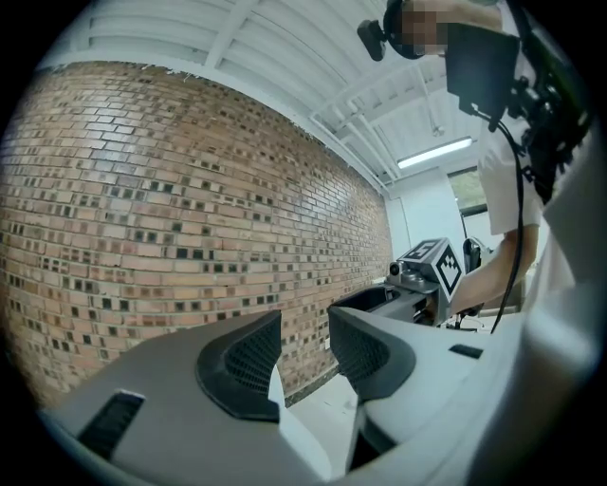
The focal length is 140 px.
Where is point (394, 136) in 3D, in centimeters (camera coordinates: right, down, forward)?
(140.8, -162.3, 176.9)

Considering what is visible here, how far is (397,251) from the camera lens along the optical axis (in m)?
2.59

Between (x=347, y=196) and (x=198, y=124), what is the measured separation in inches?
63.13

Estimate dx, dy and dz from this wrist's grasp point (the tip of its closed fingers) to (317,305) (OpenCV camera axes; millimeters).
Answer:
(85, 469, 942)

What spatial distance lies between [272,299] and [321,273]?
473mm

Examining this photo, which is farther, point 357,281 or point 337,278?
point 357,281

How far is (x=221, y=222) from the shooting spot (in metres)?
0.69

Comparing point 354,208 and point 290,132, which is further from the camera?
point 354,208

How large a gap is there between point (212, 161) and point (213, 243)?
0.48 metres

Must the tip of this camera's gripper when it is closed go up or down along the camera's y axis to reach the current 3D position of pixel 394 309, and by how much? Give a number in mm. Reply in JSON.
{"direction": "down", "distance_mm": 24}

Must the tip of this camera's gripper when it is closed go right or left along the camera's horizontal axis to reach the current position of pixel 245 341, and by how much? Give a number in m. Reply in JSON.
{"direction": "left", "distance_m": 0.039}

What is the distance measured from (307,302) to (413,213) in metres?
2.74

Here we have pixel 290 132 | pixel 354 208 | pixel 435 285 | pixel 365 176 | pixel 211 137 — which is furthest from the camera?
pixel 365 176

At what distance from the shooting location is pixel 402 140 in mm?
1805

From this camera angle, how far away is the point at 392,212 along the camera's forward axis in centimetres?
276.6

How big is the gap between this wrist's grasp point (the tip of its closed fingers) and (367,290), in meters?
0.14

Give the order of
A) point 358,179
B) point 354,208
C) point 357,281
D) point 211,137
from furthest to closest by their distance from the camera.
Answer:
1. point 358,179
2. point 354,208
3. point 357,281
4. point 211,137

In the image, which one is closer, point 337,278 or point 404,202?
point 337,278

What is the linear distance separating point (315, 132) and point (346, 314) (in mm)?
1915

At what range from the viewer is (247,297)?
28.13 inches

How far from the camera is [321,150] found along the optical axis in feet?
4.87

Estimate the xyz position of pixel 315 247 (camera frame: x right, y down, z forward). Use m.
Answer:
(0.081, 0.072, 1.141)

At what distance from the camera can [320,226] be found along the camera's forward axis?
122.4 cm

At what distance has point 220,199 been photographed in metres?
0.70

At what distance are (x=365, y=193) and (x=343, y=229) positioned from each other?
3.603 feet

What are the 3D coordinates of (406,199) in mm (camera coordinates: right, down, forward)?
(2090, -797, 2552)

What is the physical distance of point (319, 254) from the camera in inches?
45.47
